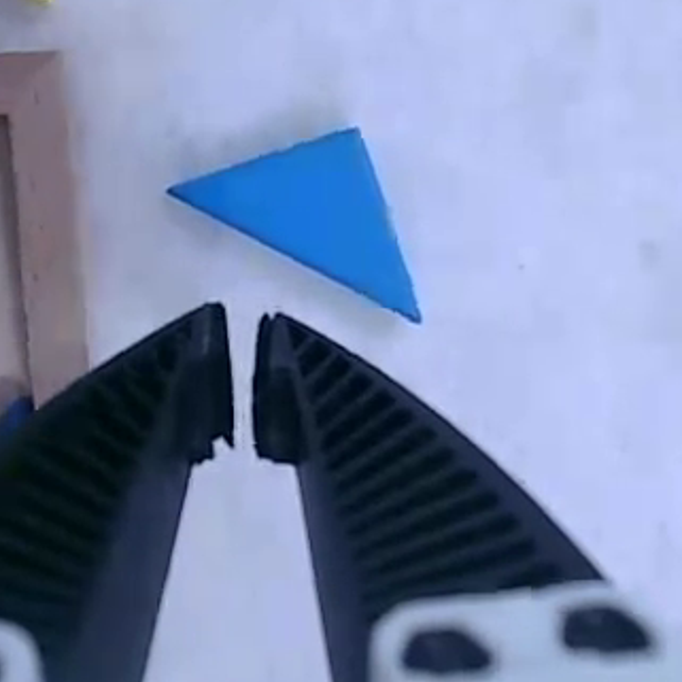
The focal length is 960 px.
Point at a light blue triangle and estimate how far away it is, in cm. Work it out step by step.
Position in the image: (313, 217)
Edges: (291, 261), (358, 130)
Apparent span = sqrt((358 - 291)^2 + (261 - 130)^2) = 147 px
True span ≈ 2.5 cm
Distance = focal length * true span / apparent span = 960 * 2.5 / 147 = 16.3 cm
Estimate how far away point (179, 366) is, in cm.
12.0
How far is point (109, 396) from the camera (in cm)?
11.2
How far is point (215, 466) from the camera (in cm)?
17.0
